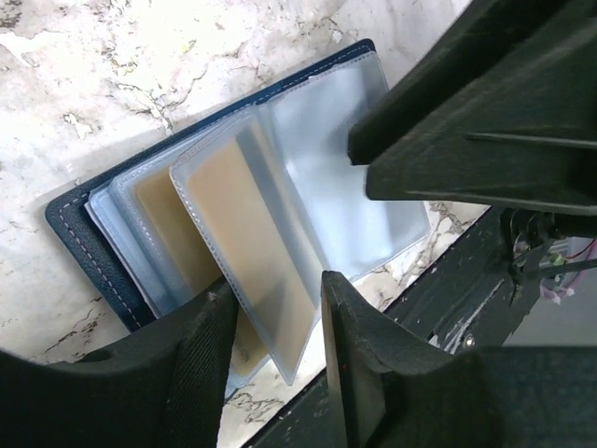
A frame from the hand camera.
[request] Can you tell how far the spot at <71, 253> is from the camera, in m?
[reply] The camera is 0.127m from the spot at <71, 253>.
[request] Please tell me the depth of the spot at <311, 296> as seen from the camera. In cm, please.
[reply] Depth: 17.9cm.
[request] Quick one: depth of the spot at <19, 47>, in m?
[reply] The spot at <19, 47> sits about 0.117m away.
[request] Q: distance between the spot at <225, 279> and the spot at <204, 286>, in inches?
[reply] They're about 0.9in apart.
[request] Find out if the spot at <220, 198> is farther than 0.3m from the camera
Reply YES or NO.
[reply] NO.
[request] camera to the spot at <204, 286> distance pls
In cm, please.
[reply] 15.2cm from the camera.
